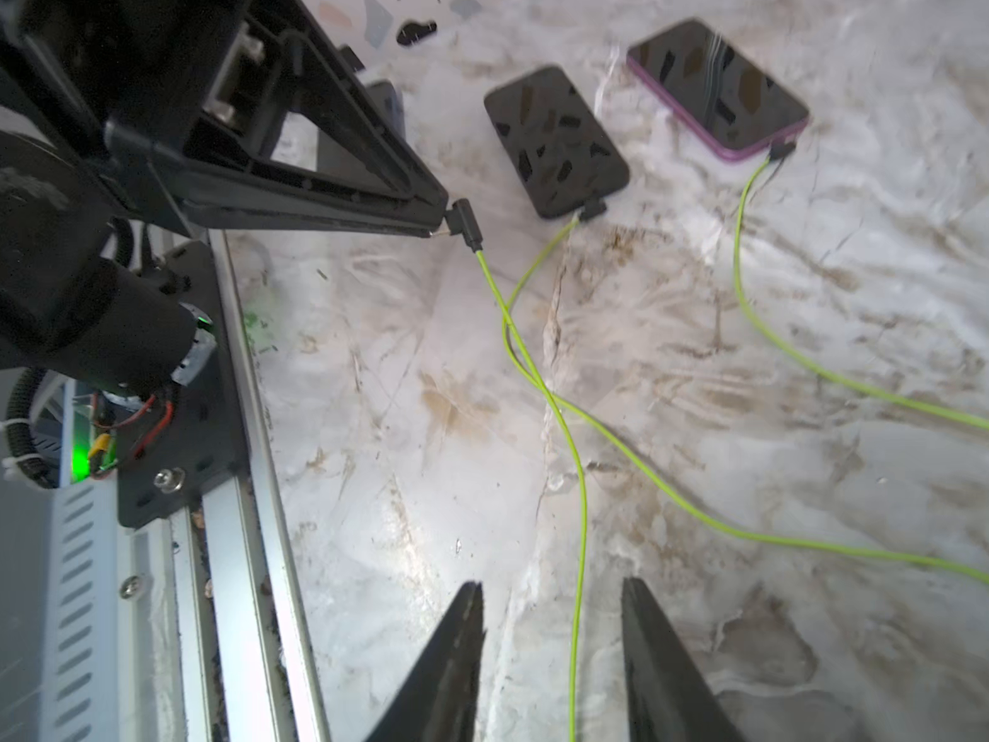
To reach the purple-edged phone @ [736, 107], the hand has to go right.
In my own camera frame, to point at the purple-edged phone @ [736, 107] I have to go up.
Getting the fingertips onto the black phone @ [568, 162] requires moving 0.8 cm right, 7.0 cm up and 27.4 cm forward.
